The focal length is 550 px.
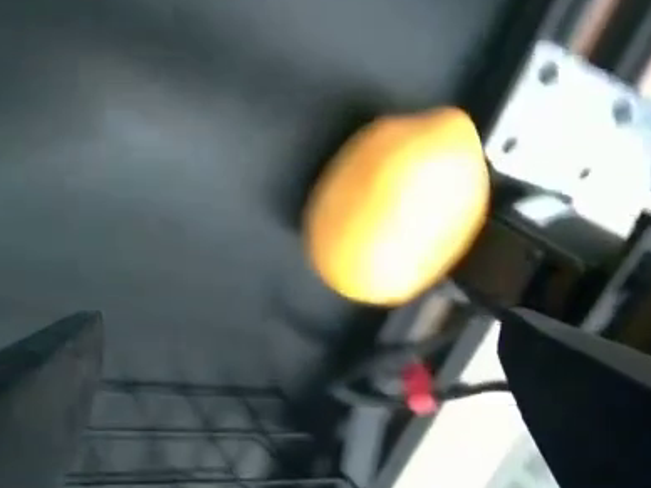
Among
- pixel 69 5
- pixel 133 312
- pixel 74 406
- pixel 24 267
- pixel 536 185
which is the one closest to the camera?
pixel 74 406

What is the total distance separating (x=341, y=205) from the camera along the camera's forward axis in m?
0.199

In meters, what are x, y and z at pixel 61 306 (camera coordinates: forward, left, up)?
(0.204, 0.103, -0.024)

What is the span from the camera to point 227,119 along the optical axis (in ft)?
0.656

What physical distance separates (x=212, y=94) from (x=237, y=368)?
0.127 metres

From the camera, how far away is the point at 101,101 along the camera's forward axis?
178 mm

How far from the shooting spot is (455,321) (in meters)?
0.275

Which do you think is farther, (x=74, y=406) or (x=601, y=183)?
(x=601, y=183)

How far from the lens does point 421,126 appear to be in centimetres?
19.7

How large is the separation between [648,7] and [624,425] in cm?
22.1

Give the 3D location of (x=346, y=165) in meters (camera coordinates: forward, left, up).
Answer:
(0.202, -0.007, 0.029)

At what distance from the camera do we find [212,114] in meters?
0.197

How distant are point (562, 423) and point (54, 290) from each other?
178mm

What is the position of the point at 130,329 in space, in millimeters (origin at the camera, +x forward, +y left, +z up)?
(221, 82, -36)

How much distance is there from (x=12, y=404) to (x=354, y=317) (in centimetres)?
20.9

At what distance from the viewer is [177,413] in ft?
0.825

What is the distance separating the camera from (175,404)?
0.815 feet

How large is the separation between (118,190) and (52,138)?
0.094 ft

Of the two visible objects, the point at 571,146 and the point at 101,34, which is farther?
the point at 571,146

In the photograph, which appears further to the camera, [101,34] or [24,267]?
[24,267]

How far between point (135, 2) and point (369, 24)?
0.085 meters

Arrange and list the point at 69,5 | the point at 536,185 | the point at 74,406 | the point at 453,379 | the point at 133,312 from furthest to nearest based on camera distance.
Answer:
the point at 453,379, the point at 536,185, the point at 133,312, the point at 69,5, the point at 74,406

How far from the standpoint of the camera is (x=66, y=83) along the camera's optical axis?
171 millimetres
